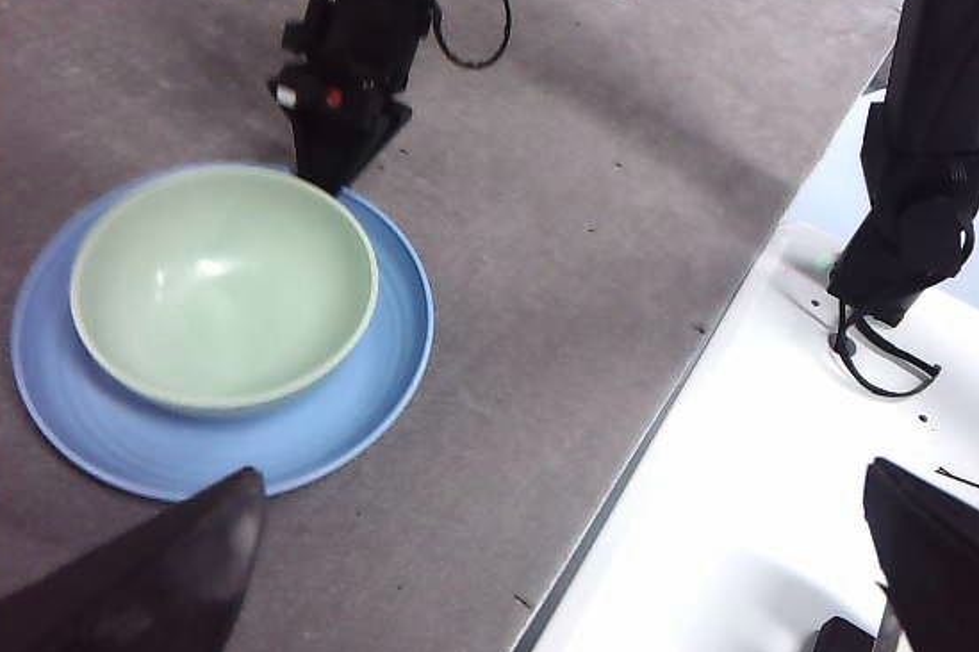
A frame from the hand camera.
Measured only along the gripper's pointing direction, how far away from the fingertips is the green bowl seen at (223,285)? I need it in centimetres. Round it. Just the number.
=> 32
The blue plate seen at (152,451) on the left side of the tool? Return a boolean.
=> true
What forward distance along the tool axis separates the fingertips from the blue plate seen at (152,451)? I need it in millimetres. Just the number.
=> 240
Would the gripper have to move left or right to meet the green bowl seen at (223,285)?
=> left
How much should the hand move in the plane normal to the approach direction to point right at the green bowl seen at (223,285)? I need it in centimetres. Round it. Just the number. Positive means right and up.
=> -19, -9
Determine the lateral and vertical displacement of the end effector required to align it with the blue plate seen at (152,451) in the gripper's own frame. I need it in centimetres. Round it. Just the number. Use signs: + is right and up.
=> -20, -14
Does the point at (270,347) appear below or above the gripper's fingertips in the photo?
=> above
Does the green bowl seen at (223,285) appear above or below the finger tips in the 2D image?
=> above
